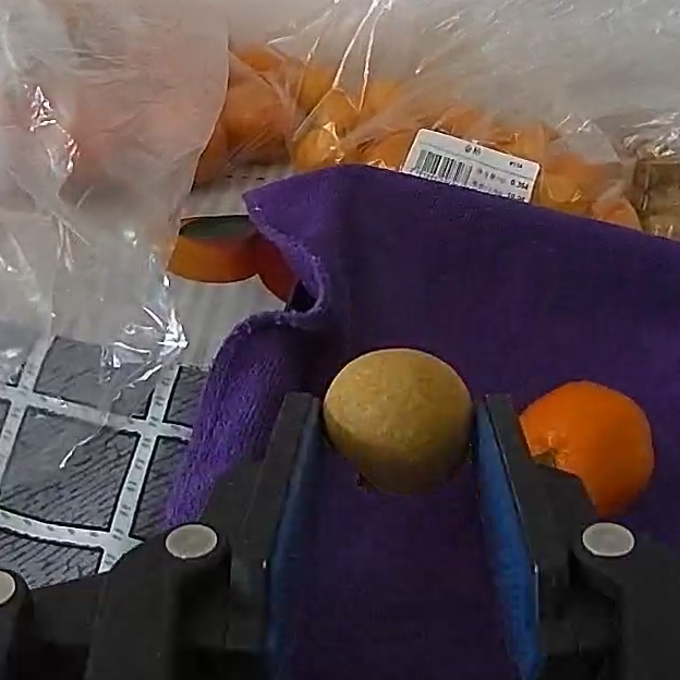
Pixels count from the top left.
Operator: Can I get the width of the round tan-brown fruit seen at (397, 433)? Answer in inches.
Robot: 0.9
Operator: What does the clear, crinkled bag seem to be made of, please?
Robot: It seems to be made of thin, transparent plastic.
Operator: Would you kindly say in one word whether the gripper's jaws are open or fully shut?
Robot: Open
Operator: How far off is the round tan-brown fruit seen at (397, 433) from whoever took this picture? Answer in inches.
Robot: 4.2
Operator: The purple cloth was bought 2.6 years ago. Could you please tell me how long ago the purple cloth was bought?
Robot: The purple cloth was bought 2.6 years ago.
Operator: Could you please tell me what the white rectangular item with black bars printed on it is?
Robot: A barcode label
